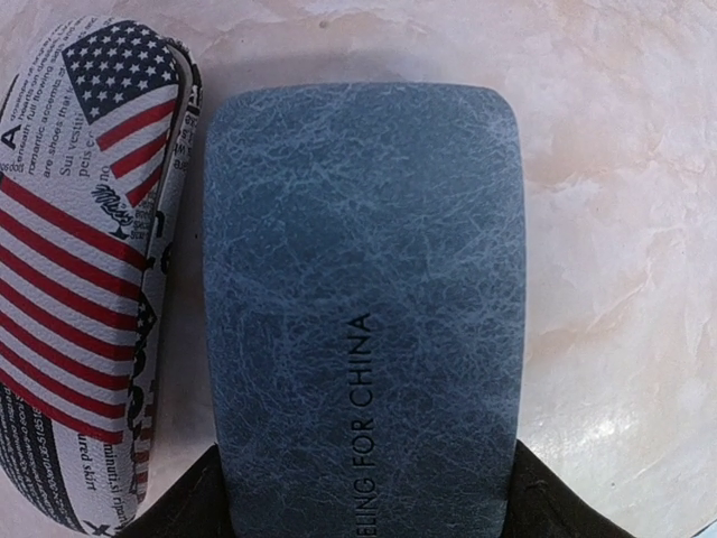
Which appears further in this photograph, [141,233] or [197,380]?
[197,380]

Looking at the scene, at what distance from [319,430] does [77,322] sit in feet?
0.204

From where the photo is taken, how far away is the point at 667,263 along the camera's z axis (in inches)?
4.15

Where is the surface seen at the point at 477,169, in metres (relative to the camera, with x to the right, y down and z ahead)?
(0.022, -0.019, 0.072)

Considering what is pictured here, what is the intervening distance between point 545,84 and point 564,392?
0.314 feet

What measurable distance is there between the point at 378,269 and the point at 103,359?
6.9cm

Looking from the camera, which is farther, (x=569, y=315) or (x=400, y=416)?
(x=569, y=315)

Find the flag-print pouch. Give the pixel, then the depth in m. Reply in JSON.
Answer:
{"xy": [90, 258], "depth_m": 0.077}

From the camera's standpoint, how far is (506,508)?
0.078 m

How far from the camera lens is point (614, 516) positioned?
0.364 feet

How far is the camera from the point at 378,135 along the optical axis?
71mm

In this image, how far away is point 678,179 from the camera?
10.4 centimetres

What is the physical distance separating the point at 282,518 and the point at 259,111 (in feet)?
0.284

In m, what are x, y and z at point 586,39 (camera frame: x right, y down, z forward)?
(0.076, -0.077, 0.102)

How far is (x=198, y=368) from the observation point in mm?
111

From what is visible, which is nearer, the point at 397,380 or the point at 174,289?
the point at 397,380

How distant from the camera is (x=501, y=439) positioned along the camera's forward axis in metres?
0.074

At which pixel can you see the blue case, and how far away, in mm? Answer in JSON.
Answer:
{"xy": [360, 279], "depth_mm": 73}

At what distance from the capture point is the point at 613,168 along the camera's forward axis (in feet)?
0.343
